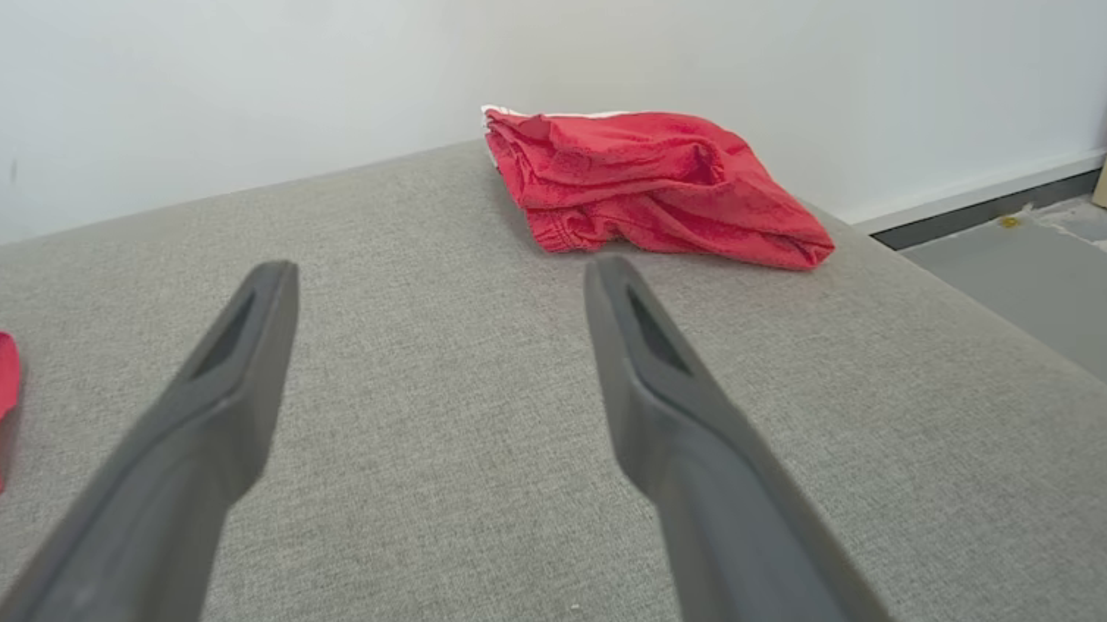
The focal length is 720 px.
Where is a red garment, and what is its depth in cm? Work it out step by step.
Location: (645, 178)
Opposite edges: (501, 174), (791, 195)
Apparent size = √((791 − 501)² + (195 − 174)²) = 291 px
Actual size ≈ 13.9 cm
Distance = focal length × actual size / apparent size = 720 × 13.9 / 291 = 34.4 cm
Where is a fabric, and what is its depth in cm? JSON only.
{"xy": [442, 599], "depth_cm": 21.2}
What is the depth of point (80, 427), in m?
0.278
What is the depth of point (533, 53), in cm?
66.8
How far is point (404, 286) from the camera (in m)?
0.346
